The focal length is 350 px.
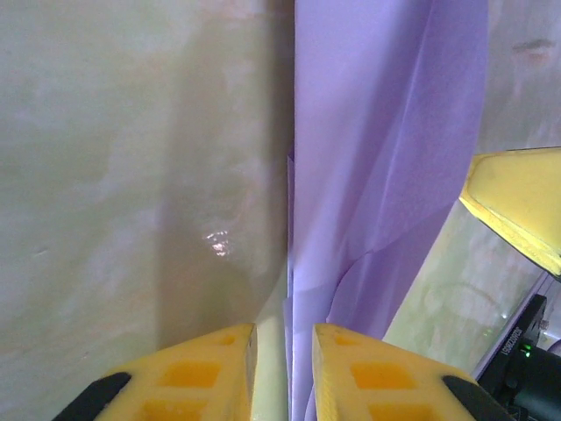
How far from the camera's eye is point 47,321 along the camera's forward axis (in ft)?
0.20

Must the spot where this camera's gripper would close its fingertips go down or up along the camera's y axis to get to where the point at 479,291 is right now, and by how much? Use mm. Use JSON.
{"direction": "down", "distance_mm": 27}

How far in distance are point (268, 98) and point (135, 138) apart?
0.112 feet

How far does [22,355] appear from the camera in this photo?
6.1 cm

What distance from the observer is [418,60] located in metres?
0.12

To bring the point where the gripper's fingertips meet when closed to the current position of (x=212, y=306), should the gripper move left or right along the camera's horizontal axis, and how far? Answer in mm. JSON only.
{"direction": "left", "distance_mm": 18}

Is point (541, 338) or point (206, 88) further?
point (541, 338)

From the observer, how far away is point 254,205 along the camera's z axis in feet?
0.29

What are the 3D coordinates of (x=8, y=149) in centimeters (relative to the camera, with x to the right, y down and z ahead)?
(-4.3, -1.0, 5.4)

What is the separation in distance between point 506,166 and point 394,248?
0.05 meters

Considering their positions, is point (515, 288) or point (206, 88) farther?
point (515, 288)

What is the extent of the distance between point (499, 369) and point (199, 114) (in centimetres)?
35.8

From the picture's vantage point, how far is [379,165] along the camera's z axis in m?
0.12

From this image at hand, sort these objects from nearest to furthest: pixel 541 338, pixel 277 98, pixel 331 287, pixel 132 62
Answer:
pixel 132 62
pixel 277 98
pixel 331 287
pixel 541 338

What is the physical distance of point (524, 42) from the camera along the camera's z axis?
0.639 feet

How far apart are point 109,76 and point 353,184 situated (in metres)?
0.08

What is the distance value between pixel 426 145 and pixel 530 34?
143mm

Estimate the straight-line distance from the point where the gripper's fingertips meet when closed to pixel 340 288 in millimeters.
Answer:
30

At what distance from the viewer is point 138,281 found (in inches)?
2.86

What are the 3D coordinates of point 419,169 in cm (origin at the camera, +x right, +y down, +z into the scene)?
(5.0, -1.5, 12.4)

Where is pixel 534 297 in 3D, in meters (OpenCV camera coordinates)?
(0.287, 0.099, 0.386)

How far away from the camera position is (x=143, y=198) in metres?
0.07

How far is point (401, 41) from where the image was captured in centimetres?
11.0

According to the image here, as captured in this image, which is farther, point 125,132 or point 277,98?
point 277,98

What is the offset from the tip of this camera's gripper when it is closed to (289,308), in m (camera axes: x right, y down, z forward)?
(0.002, 0.001, 0.012)

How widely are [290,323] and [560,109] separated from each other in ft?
1.03

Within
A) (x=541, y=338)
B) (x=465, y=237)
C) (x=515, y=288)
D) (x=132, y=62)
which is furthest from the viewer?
(x=541, y=338)
